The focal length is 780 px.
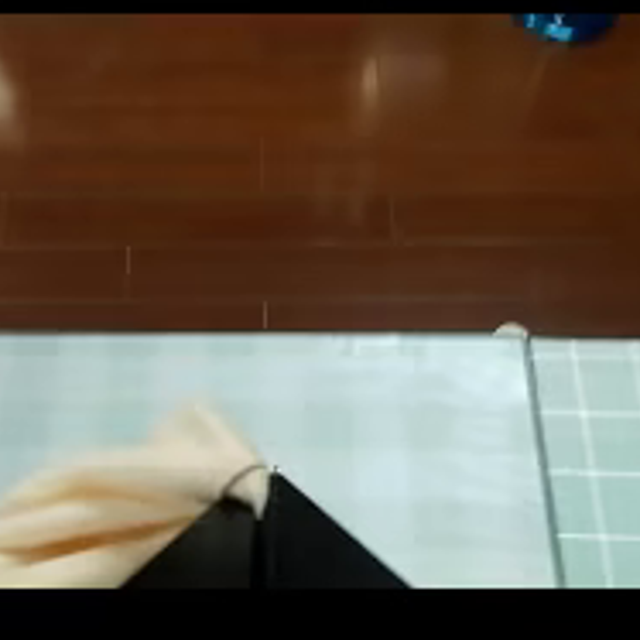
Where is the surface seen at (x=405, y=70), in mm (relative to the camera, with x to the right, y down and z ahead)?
(168, -497, 1598)

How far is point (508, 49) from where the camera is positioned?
1.642 meters

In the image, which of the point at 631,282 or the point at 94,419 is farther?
the point at 631,282

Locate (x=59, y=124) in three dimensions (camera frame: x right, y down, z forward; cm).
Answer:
(-50.5, -38.0, 150.3)

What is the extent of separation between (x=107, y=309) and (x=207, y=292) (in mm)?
181

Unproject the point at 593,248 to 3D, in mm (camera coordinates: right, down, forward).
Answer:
(490, -128, 1464)

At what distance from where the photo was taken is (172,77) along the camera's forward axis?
1.558 m

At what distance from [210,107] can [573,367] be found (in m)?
1.072

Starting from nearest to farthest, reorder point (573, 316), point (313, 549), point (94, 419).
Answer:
point (313, 549) → point (94, 419) → point (573, 316)

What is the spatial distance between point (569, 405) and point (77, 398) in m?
0.394

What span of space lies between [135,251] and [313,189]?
0.353 meters

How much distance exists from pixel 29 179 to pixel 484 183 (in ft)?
2.821

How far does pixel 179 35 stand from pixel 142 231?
0.439m

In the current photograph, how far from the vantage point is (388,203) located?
1485 millimetres

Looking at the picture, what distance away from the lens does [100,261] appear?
1.423 m

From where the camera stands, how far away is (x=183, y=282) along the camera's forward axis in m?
1.413

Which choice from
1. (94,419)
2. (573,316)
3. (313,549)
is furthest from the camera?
(573,316)

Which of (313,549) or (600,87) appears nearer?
(313,549)

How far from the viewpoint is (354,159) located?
151.6 cm

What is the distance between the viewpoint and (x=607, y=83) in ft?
5.353

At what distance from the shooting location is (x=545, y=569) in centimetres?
58.3

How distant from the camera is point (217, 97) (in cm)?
154.5

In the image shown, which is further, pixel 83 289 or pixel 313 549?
pixel 83 289
